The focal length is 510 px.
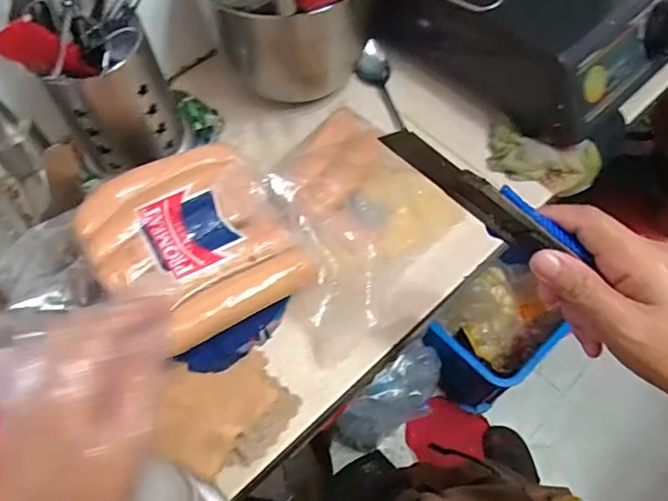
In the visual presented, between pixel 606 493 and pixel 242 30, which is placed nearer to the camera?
pixel 242 30

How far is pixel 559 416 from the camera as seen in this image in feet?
4.529

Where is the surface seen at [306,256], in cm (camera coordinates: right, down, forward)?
(-2.3, 0.5, 41.8)

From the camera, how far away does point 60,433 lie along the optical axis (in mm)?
223

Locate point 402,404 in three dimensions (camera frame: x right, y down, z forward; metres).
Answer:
(0.126, 0.286, 0.936)

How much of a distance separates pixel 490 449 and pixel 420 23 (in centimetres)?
99.5

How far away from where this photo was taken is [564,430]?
1373 millimetres

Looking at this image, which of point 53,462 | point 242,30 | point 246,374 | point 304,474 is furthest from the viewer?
point 304,474

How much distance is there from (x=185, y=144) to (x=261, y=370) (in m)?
0.245

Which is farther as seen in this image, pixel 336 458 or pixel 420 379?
pixel 336 458

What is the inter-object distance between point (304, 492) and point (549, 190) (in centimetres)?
59.4

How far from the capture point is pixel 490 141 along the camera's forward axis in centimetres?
52.3

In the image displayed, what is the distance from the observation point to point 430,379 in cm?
95.5

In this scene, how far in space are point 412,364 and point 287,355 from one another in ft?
1.737

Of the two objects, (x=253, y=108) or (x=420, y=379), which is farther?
(x=420, y=379)

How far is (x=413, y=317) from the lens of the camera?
0.447 m

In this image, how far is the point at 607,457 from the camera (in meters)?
1.334

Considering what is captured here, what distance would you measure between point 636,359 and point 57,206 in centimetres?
41.2

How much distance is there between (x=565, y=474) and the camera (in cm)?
138.8

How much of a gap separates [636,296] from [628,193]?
32.38 inches

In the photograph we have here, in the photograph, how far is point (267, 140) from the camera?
530 mm

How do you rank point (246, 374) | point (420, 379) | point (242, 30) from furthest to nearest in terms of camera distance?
point (420, 379)
point (242, 30)
point (246, 374)

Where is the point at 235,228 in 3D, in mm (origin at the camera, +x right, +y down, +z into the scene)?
(-81, -18, 414)
